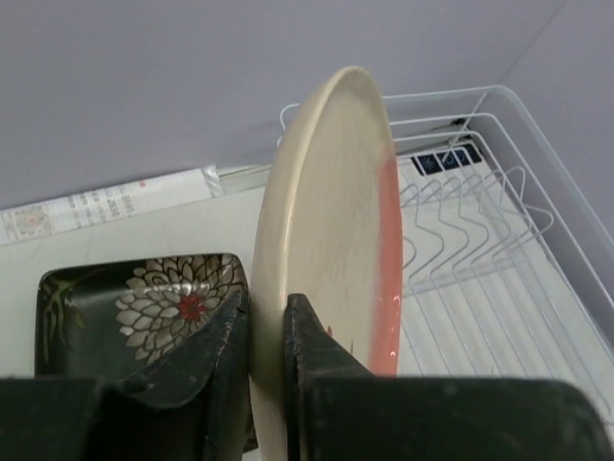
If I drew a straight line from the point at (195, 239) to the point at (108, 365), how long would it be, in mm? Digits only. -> 156
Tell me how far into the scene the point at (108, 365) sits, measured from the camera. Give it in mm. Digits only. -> 408
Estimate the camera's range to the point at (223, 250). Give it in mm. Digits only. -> 504
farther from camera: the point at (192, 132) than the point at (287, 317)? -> yes
